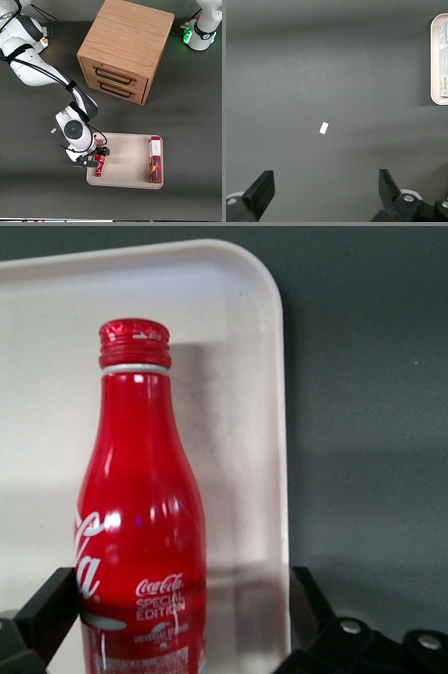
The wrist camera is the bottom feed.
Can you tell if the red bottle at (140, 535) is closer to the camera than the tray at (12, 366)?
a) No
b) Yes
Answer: b
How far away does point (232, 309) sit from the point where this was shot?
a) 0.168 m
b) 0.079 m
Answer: a
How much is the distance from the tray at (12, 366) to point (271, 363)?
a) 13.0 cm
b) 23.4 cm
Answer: a
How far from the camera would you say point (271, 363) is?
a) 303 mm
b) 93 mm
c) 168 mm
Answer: c
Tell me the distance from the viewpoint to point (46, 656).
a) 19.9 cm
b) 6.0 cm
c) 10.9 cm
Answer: c
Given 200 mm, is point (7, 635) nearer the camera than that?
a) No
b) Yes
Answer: b
